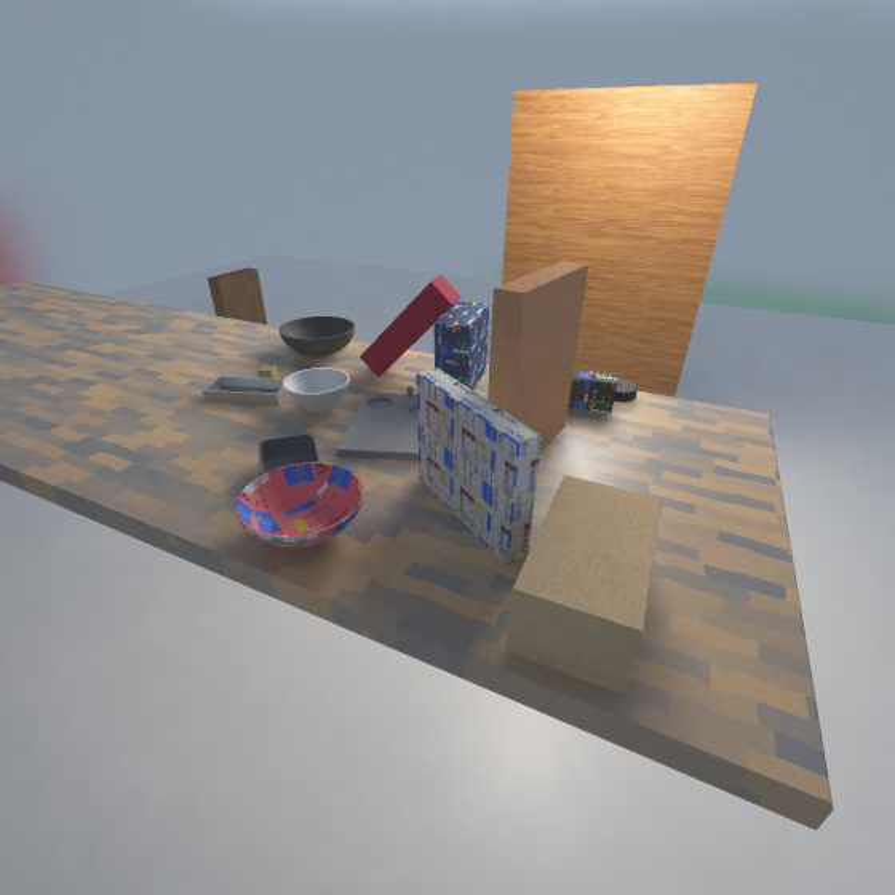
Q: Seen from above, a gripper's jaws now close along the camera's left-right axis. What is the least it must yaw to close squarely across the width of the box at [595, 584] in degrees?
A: ~24°
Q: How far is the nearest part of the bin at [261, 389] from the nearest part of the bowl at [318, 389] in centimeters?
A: ~2cm
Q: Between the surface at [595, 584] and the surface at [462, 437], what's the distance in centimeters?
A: ~18cm
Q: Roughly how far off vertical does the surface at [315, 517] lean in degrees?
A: ~90°
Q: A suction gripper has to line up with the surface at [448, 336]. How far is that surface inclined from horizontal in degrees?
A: ~90°
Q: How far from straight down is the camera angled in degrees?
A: ~59°
